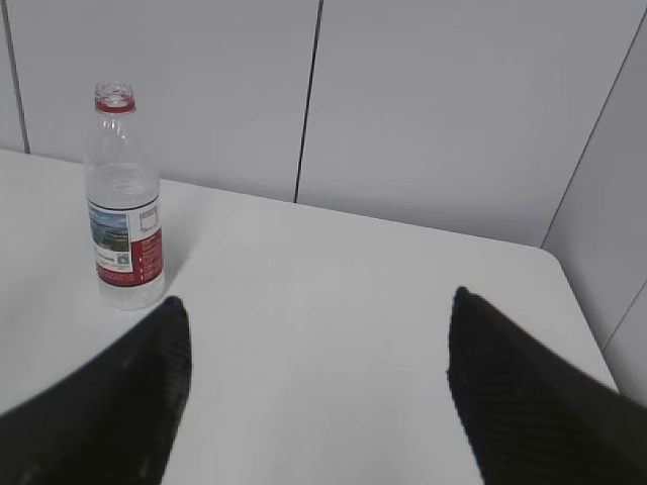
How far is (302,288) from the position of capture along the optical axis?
574 mm

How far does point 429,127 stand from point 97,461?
650 millimetres

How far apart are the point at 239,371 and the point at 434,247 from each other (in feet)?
1.097

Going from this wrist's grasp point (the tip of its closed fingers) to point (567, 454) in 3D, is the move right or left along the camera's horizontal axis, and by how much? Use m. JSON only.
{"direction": "right", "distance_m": 0.035}

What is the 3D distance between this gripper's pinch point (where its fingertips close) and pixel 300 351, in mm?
387

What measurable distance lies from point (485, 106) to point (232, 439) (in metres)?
0.505

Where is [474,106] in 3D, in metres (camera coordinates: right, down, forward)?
(0.197, -0.156, 0.658)

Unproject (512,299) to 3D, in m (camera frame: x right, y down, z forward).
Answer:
(0.226, 0.092, 0.606)

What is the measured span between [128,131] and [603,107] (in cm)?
57.9

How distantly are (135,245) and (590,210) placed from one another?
556 millimetres

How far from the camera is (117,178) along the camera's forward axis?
43.8cm

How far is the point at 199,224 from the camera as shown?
652mm

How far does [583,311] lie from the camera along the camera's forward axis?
0.637 m

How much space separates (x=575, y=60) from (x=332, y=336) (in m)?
0.454

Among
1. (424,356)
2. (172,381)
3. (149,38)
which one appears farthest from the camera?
(149,38)

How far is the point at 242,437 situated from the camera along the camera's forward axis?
41.0 cm

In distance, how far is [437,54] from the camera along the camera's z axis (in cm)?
62.3

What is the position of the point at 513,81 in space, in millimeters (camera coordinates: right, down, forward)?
(239, -183, 638)

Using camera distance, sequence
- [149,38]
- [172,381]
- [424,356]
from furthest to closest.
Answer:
[149,38] → [424,356] → [172,381]

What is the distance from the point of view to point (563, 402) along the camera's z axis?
0.245 ft

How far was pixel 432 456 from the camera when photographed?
0.418 metres

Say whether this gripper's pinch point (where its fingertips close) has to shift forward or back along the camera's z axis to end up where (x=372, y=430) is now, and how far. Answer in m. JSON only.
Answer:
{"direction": "forward", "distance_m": 0.309}

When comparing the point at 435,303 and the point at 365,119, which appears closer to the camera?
the point at 435,303

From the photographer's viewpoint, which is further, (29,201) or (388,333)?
(29,201)

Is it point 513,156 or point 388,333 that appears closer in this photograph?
point 388,333

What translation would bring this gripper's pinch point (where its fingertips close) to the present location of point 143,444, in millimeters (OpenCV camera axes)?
(-32, 15, -30)

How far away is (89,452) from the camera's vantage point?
70mm
